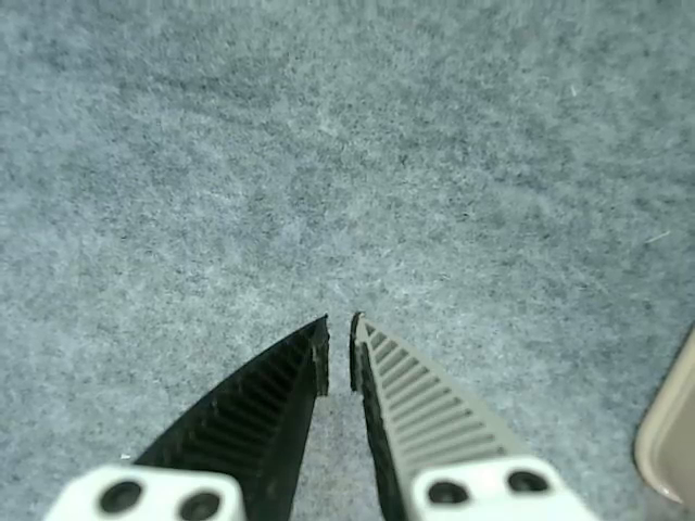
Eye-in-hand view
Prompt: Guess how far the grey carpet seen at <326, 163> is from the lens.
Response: about 13.9 cm

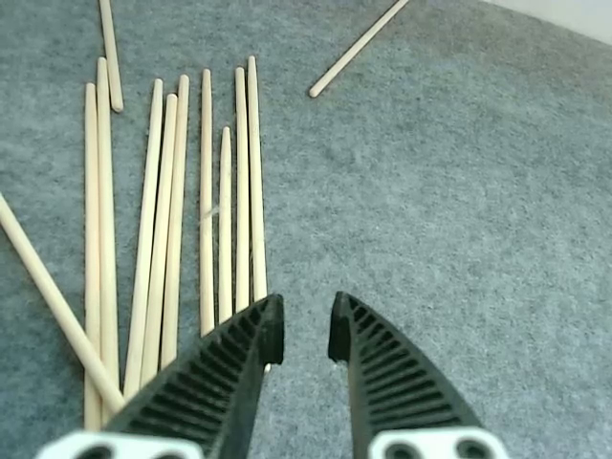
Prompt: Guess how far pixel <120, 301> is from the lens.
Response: about 17.3 cm

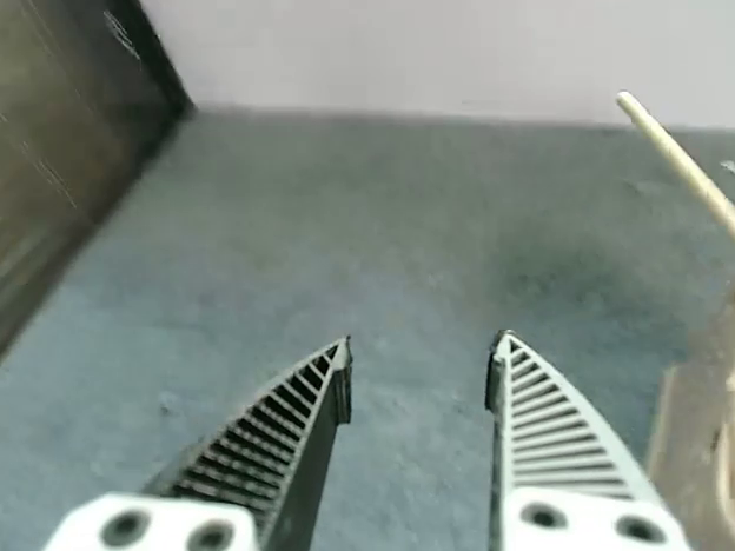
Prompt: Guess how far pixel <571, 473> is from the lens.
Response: about 8.4 cm

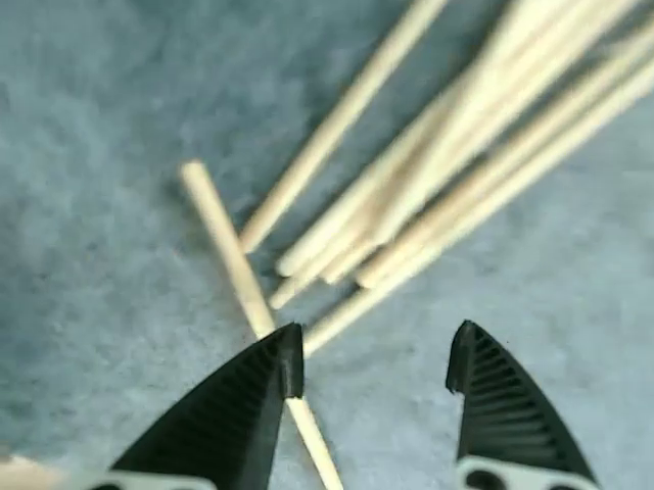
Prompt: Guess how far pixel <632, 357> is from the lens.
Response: about 16.8 cm

